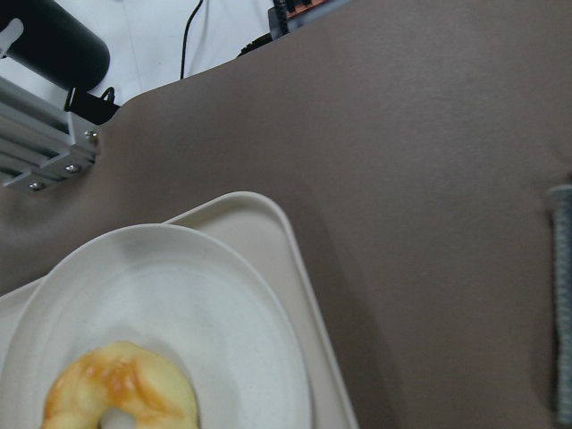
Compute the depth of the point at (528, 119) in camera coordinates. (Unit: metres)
0.217
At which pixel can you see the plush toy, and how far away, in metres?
can't see any plush toy
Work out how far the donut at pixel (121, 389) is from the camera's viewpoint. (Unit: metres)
0.213
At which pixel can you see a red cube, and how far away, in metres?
no red cube in this image
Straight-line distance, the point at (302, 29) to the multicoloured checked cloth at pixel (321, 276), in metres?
not in the image
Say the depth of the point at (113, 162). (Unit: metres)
0.298
